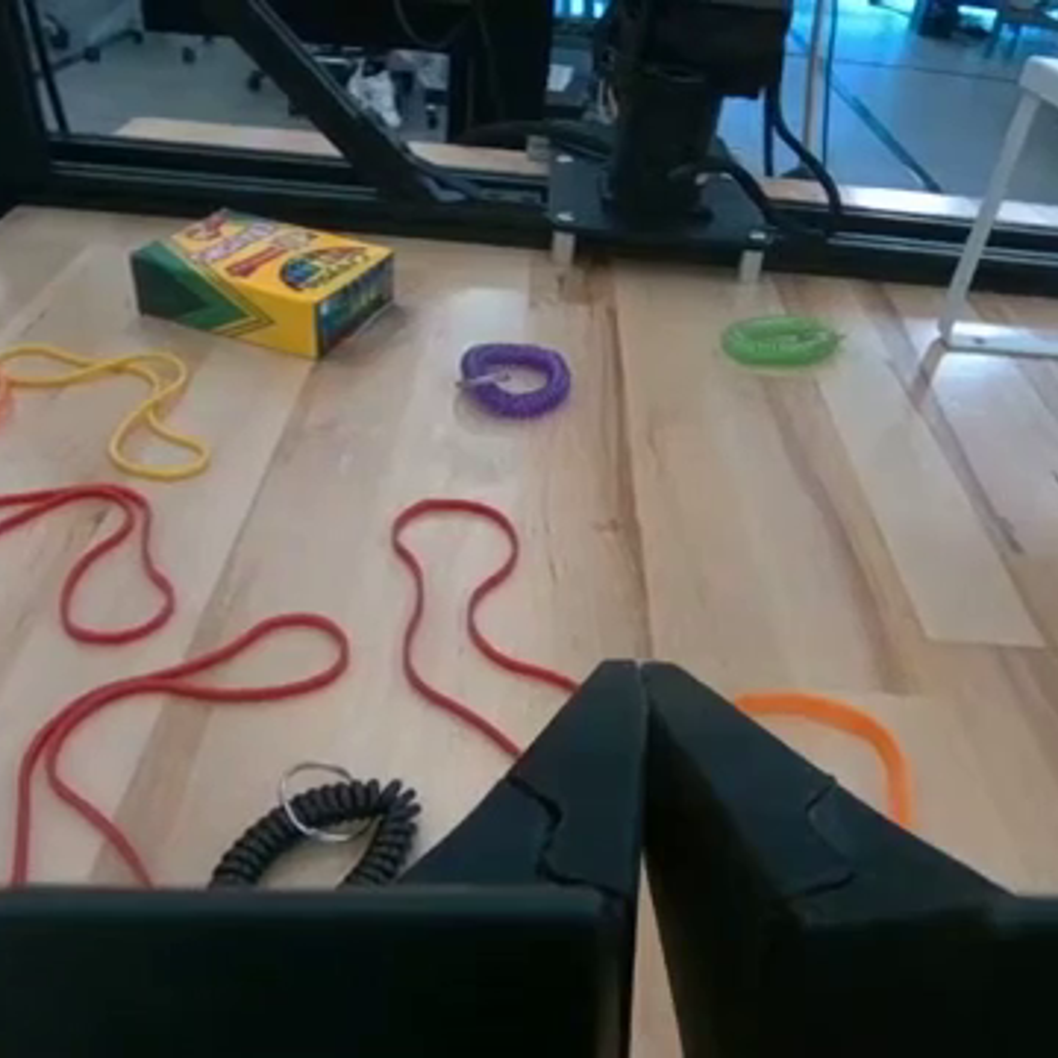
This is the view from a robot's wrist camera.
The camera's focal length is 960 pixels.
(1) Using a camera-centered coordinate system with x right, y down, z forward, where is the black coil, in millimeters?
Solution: -53, 65, 233
